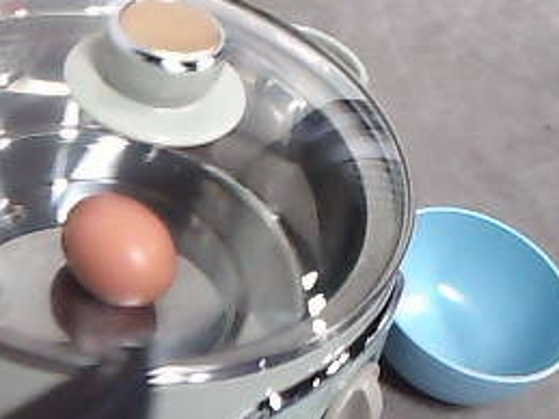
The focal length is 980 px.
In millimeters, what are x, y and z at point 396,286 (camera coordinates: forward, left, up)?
(417, -50, -33)

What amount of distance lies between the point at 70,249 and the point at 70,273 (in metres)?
0.034

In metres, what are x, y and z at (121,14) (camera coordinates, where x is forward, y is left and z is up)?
(0.376, 0.059, 0.074)

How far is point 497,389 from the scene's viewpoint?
481mm

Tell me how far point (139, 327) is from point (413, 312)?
0.538 feet

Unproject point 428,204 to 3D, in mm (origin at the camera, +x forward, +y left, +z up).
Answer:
(645, -99, 3)

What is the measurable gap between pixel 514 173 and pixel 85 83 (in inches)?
15.67

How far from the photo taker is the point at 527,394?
1.805 ft

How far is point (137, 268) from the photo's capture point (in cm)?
44.2

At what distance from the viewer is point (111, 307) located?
462 millimetres

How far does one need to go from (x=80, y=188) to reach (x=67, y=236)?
0.069 metres

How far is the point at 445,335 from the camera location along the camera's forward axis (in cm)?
55.1

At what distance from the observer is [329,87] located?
488 millimetres

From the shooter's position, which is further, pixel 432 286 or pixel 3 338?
pixel 432 286

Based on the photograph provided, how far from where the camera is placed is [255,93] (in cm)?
49.4

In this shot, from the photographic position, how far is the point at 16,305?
1.493 feet

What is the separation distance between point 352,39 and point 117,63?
414mm

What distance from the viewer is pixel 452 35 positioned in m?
0.805

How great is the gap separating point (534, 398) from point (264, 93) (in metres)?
0.232
